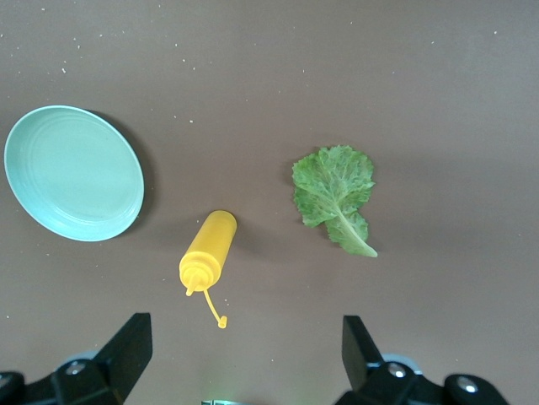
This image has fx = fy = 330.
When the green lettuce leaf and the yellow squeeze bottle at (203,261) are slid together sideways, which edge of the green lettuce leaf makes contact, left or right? left
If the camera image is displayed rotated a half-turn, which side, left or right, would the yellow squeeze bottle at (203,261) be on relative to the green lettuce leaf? right
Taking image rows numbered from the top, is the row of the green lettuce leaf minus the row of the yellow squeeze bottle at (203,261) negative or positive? negative
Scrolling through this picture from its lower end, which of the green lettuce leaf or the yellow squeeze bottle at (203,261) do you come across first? the yellow squeeze bottle
